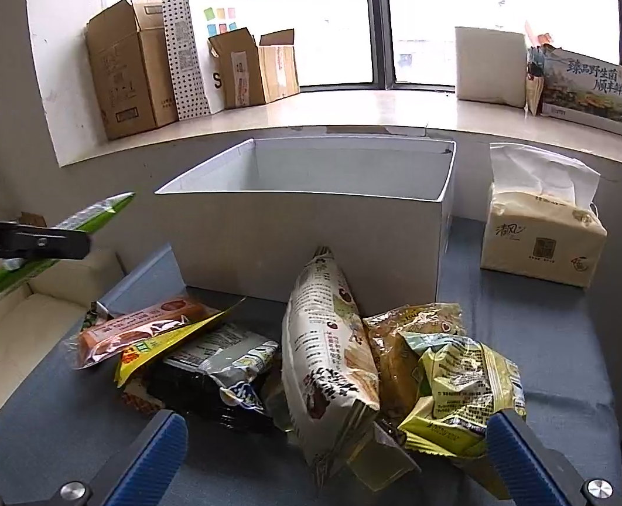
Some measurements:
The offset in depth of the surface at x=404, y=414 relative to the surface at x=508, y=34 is -38.5 cm.
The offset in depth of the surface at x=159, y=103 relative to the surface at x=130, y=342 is 56.4 cm.
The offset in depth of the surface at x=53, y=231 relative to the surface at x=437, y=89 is -70.6 cm.
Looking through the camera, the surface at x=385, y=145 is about 44.3 cm away.
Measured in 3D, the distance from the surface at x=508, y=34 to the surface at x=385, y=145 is 49.8 cm.
